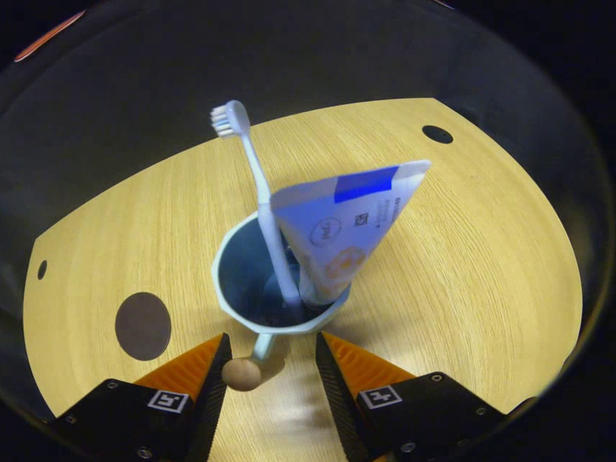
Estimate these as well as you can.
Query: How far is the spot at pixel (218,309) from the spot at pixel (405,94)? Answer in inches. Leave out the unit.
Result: 20.0
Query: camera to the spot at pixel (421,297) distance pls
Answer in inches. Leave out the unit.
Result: 7.7
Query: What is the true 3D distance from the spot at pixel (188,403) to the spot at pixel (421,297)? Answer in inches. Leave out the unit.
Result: 8.2
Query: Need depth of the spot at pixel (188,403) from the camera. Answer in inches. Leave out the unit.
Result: 2.1
